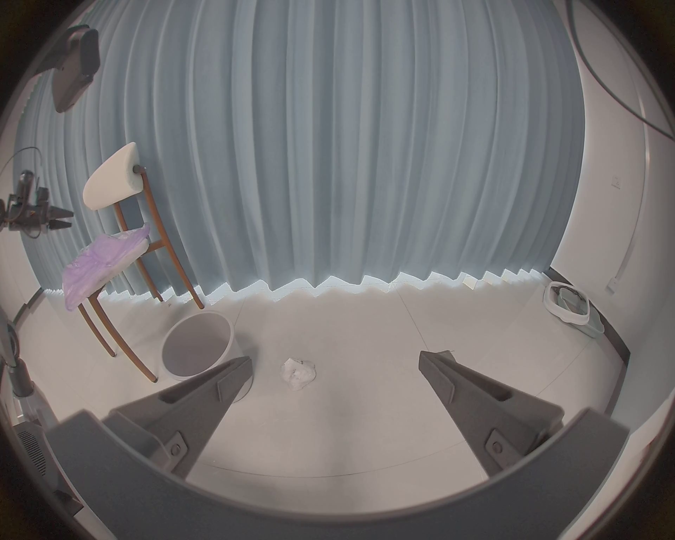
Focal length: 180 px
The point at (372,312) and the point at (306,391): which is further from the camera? Farther: the point at (372,312)
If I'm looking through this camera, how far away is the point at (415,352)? Maybe 22.9 inches.
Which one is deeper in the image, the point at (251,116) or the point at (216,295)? The point at (216,295), I'd say.
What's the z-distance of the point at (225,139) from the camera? The point at (225,139) sits about 20.3 inches away.
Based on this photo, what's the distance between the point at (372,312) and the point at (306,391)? That's roughly 16.0 inches.
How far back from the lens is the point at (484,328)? The point at (484,328) sits about 24.4 inches away.
